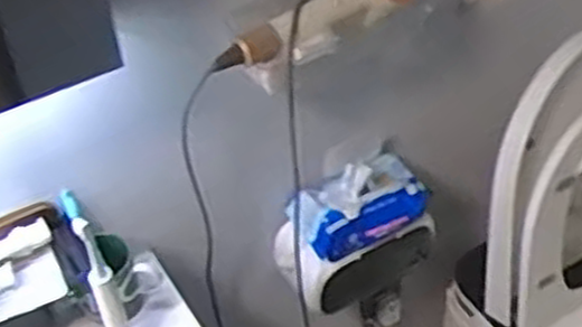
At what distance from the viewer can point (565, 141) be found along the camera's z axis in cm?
121.5

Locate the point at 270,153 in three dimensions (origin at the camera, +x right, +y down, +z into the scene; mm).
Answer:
(-25, -12, 1059)

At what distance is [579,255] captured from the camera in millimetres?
1516

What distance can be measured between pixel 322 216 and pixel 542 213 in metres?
0.337

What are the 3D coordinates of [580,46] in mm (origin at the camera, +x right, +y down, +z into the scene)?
(395, -160, 1177)

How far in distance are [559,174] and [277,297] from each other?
44.1 centimetres

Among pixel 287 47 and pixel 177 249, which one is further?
pixel 177 249

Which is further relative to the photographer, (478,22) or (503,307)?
(503,307)

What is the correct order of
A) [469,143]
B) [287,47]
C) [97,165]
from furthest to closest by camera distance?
[469,143]
[97,165]
[287,47]

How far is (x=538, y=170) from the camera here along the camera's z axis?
4.029ft

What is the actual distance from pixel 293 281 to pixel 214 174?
23.1cm

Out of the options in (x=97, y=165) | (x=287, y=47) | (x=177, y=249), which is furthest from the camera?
(x=177, y=249)

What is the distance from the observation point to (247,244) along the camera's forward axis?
3.821 ft

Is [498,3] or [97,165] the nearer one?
[97,165]

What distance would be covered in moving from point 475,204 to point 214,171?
23.19 inches

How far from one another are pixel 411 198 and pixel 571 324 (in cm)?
40.6

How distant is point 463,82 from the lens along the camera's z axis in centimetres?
124.5

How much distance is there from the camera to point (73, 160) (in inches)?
40.26

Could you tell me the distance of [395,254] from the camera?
4.112ft

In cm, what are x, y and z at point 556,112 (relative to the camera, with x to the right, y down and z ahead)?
(36.9, -7.1, 119.7)

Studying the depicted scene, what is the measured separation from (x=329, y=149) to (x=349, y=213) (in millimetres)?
91

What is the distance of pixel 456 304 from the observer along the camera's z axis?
1496 millimetres

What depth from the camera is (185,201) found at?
1.090m
